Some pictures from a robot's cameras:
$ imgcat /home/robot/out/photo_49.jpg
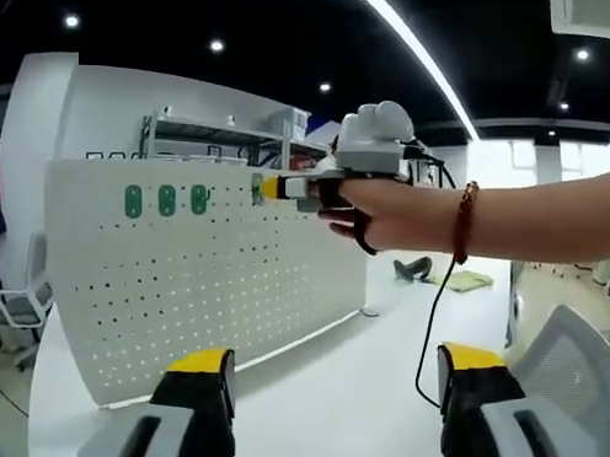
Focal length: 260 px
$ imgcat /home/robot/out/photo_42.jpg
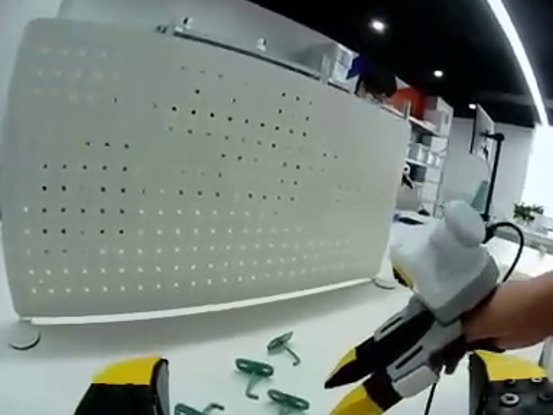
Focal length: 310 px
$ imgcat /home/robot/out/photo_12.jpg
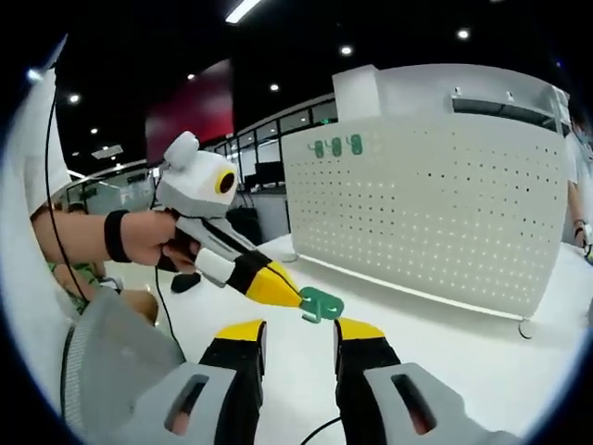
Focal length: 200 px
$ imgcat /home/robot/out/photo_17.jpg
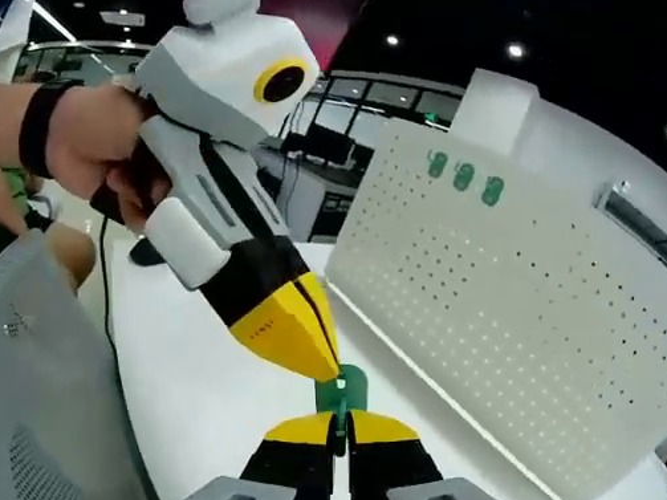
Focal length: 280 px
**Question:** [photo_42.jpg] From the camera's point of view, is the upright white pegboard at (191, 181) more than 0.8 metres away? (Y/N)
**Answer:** N

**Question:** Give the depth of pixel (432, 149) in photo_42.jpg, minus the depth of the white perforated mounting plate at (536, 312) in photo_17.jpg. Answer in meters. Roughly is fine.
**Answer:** 4.18

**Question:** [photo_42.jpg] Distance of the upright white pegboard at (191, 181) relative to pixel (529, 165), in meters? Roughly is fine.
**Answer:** 5.99

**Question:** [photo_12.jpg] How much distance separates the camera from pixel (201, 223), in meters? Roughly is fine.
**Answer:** 0.17

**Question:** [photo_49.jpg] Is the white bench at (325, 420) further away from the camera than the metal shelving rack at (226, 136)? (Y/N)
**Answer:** N

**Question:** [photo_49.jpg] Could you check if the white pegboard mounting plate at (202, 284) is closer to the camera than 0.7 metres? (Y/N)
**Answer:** Y

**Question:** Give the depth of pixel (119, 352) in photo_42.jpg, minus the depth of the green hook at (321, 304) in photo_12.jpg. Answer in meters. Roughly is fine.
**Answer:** 0.14

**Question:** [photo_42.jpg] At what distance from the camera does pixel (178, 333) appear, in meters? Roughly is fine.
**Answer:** 0.37

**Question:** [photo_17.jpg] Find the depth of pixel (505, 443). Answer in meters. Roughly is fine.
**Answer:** 0.30

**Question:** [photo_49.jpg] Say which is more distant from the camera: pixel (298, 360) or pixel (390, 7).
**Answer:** pixel (390, 7)

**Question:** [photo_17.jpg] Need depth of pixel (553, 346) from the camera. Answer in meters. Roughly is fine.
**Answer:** 0.28

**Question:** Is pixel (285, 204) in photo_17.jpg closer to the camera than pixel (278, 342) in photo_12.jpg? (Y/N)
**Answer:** N

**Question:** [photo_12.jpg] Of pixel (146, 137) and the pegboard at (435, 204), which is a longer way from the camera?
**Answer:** pixel (146, 137)

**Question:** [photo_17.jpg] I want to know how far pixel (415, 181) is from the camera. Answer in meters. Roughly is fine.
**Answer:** 0.45

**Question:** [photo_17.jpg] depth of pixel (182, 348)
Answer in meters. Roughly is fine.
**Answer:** 0.30

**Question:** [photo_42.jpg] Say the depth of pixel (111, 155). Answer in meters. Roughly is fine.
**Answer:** 0.32

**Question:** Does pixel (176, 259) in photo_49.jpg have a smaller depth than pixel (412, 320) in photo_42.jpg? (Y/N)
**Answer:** N

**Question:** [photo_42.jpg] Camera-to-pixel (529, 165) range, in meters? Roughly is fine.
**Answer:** 4.10

